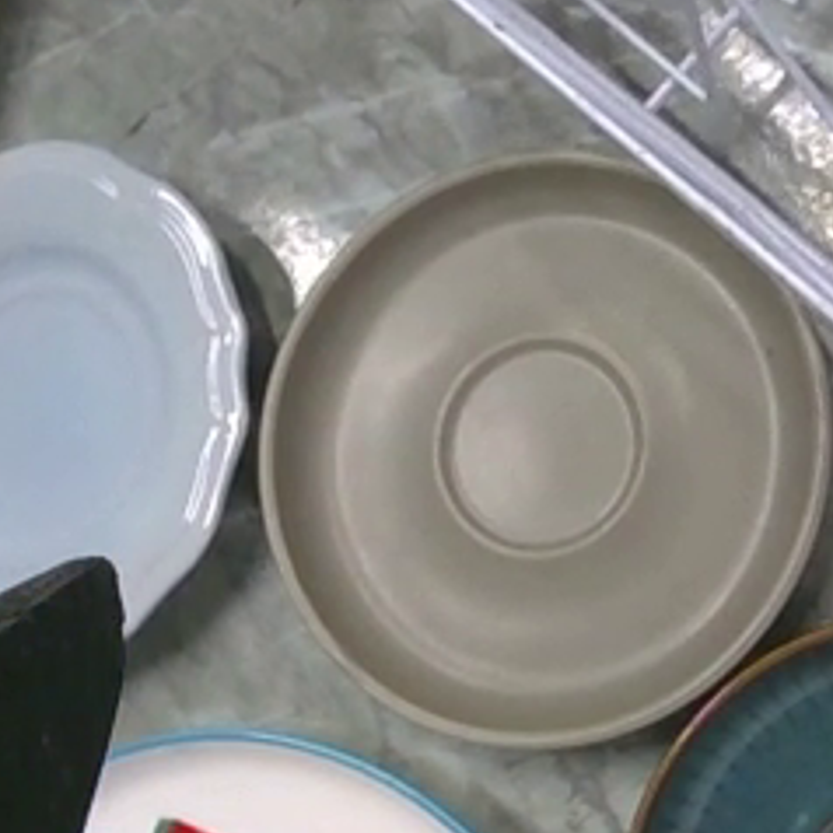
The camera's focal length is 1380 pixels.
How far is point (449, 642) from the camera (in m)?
0.34
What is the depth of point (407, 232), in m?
0.35
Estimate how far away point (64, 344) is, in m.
0.39
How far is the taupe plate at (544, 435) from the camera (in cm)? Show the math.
True span: about 14.1 cm
Edge pixels: (327, 276), (755, 643)
Span in pixels = sqrt((755 - 327)^2 + (643 - 276)^2) = 564 px
Depth = focal length * true span / span in pixels = 1380 * 14.1 / 564 = 34.5 cm
